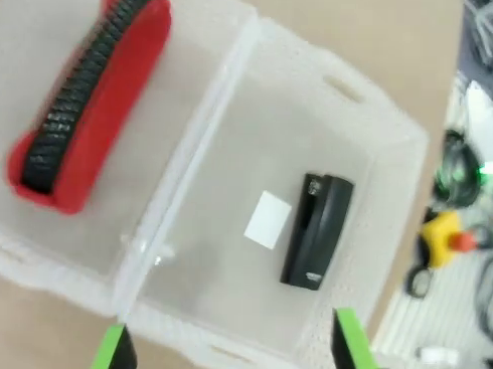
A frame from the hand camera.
Operator: What distance is the small white label from the camera at?
Robot: From the viewpoint of this photo, the small white label is 369mm away.
Operator: What is the maximum extent of the small white label?
Robot: Tip to tip, the small white label measures about 52mm.
